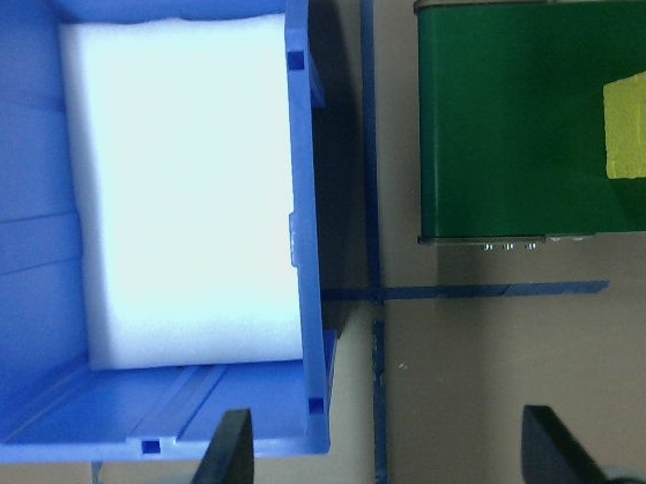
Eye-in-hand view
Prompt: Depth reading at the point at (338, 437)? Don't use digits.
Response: forty-five centimetres

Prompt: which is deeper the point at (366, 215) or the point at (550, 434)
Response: the point at (366, 215)

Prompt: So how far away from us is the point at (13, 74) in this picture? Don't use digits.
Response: thirty-four centimetres

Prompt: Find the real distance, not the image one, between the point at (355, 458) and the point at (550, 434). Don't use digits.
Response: thirty-five centimetres

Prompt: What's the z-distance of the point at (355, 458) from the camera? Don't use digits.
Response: forty-five centimetres

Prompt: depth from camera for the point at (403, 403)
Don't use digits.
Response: forty-four centimetres

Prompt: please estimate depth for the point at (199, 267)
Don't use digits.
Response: forty centimetres

